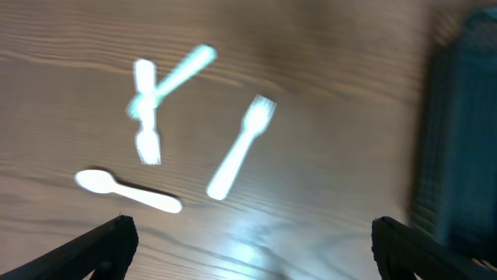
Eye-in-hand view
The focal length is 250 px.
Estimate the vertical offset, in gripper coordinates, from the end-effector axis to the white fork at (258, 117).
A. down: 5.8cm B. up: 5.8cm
A
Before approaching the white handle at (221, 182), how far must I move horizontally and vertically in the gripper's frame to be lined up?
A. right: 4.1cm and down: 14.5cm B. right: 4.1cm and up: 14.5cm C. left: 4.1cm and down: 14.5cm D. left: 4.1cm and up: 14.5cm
C
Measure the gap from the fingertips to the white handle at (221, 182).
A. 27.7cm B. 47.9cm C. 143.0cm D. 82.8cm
A
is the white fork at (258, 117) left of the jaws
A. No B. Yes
A
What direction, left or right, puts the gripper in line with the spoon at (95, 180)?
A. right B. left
B
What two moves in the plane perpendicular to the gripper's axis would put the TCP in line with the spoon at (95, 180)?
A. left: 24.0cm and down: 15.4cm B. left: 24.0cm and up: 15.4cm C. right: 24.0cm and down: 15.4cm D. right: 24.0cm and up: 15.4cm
A
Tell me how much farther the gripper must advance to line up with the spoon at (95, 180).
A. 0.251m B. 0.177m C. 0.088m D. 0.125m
A
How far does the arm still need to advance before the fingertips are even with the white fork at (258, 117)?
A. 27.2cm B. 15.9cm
A
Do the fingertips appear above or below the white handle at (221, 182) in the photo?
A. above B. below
B
